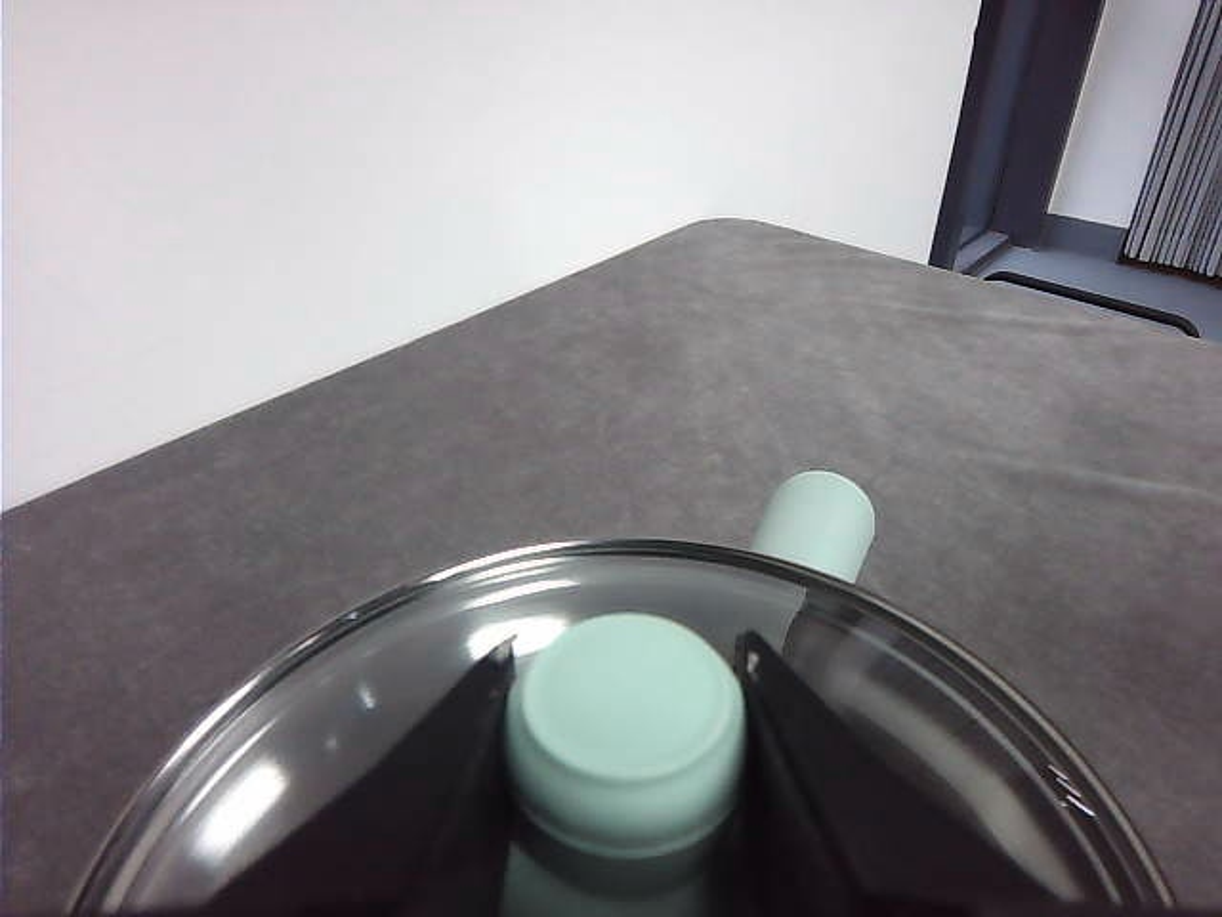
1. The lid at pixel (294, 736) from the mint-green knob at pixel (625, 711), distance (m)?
Roughly 0.080m in a straight line.
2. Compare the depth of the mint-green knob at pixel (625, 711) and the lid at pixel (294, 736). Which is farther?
The lid is deeper.
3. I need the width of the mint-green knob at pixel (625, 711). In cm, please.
Something like 2.8cm.
